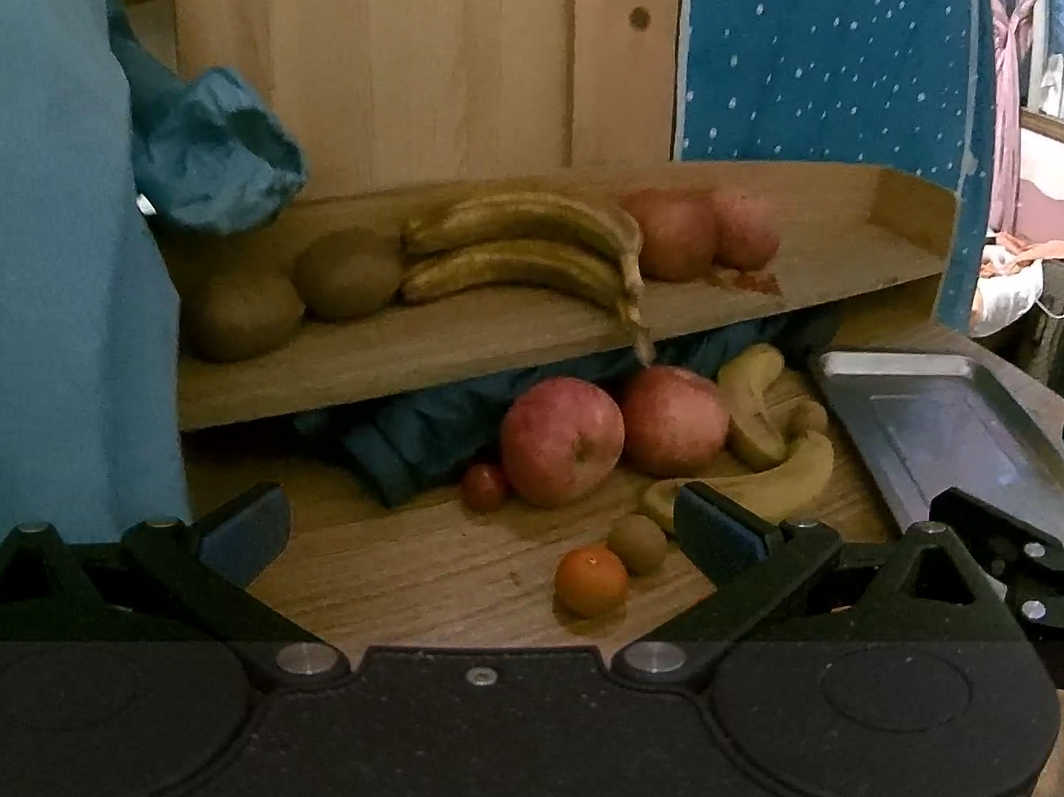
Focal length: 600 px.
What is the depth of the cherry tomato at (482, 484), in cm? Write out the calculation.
Actual size ≈ 2.6 cm
Edge pixels: (474, 465), (493, 511)
Apparent size = √((493 - 474)² + (511 - 465)²) = 50 px
Depth = focal length · actual size / apparent size = 600 · 2.6 / 50 = 31.2 cm
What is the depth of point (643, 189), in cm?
42.1
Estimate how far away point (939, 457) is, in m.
0.31
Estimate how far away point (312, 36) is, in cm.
32.6
